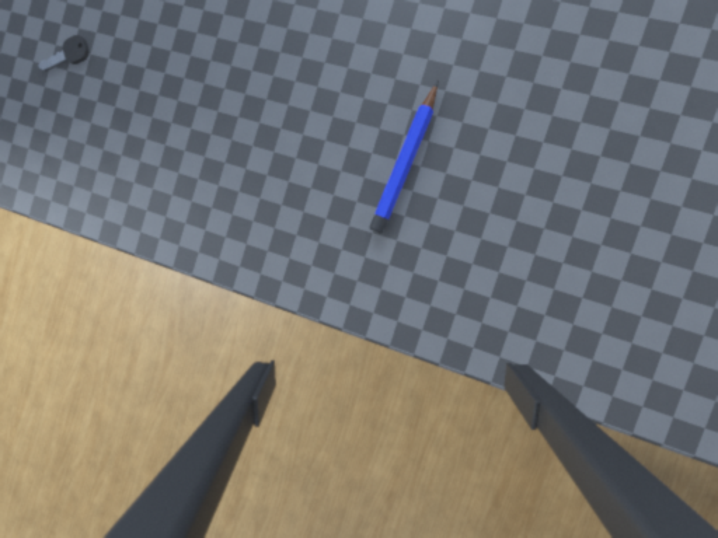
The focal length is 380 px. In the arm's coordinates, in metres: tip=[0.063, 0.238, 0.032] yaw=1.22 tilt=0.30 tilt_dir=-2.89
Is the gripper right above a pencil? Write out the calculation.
Pencil: at (404, 163)
Going straight down, the gripper lands at: (408, 326)
Gap right in the picture ≈ -0.002 m
Gap up in the picture ≈ 0.101 m
Picture right, in the arm's axes = (cos(yaw), sin(yaw)) = (cos(1.22), sin(1.22)) = (0.344, 0.939)
Picture up, in the arm's axes = (-sin(yaw), cos(yaw)) = (-0.939, 0.344)
Move = gap right * picture right + gap up * picture up = -0.002 * (0.344, 0.939) + 0.101 * (-0.939, 0.344) = (-0.096, 0.033) m
Goal = tip + move = (0.063, 0.238) + (-0.096, 0.033) = (-0.033, 0.271) m
Distance to move = sqrt((-0.096)^2 + 0.033^2) = 0.102 m
Lined up (within 0.02 m)? 0.102 >= 0.02, so no
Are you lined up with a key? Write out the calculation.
Key: at (69, 53)
Going straight down, the gripper lands at: (408, 326)
Gap right in the picture ≈ -0.252 m
Gap up in the picture ≈ 0.195 m
Picture right, in the arm's axes = (cos(yaw), sin(yaw)) = (cos(1.22), sin(1.22)) = (0.344, 0.939)
Picture up, in the arm's axes = (-sin(yaw), cos(yaw)) = (-0.939, 0.344)
Move = gap right * picture right + gap up * picture up = -0.252 * (0.344, 0.939) + 0.195 * (-0.939, 0.344) = (-0.270, -0.170) m
Goal = tip + move = (0.063, 0.238) + (-0.270, -0.170) = (-0.207, 0.068) m
Distance to move = sqrt((-0.270)^2 + (-0.170)^2) = 0.319 m
Lined up (within 0.02 m)? 0.319 >= 0.02, so no
